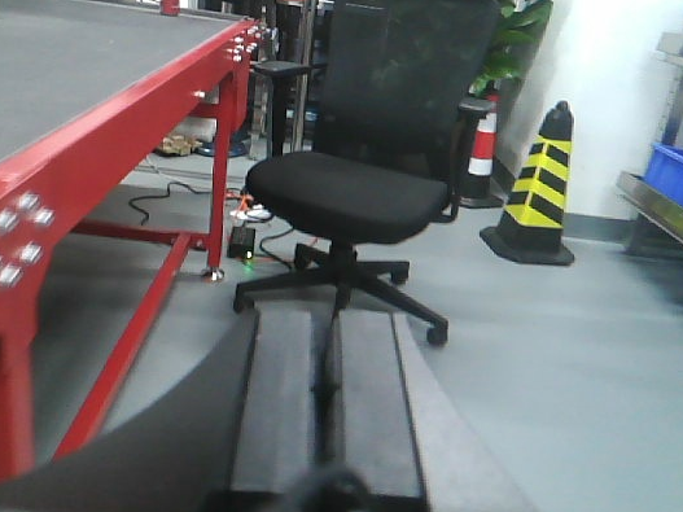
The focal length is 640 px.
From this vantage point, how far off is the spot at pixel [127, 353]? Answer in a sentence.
The range from the camera to the spot at pixel [127, 353] is 140 cm.
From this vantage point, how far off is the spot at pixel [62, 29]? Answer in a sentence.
The range from the camera to the spot at pixel [62, 29] is 130 cm.
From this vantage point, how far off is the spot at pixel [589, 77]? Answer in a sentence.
The range from the camera to the spot at pixel [589, 77] is 252 cm.
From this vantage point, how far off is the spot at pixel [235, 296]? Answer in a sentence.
The range from the camera to the spot at pixel [235, 296] is 188 cm.
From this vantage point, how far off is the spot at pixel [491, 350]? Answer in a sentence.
The range from the camera to the spot at pixel [491, 350] is 189 cm.
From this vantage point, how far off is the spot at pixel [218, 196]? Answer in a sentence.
The range from the camera to the spot at pixel [218, 196] is 192 cm.
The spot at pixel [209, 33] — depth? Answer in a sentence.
The camera is separated from the spot at pixel [209, 33] by 157 cm.
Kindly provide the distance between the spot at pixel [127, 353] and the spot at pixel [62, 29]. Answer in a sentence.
The spot at pixel [127, 353] and the spot at pixel [62, 29] sit about 71 cm from each other.
